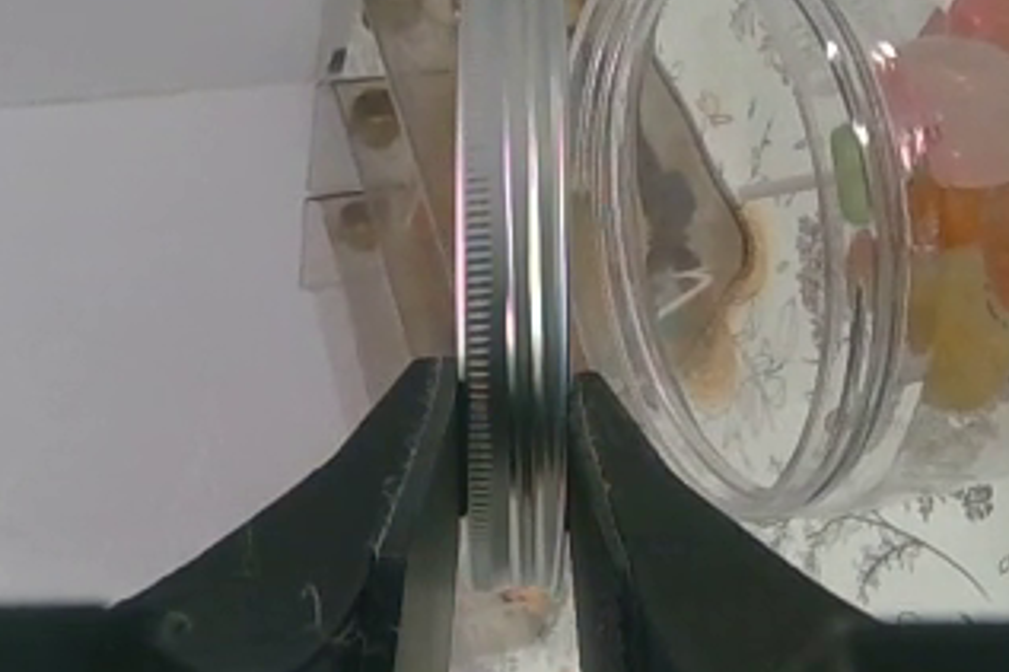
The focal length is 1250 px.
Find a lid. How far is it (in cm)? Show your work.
Pixel: (514, 20)
Edges: (456, 280), (568, 280)
Apparent size = 568 - 456 = 112 px
Physical size ~ 1.2 cm
Distance from the camera = focal length * physical size / apparent size = 1250 * 1.2 / 112 = 13.4 cm
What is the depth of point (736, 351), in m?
0.362
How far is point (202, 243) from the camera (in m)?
0.830
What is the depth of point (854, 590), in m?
0.321
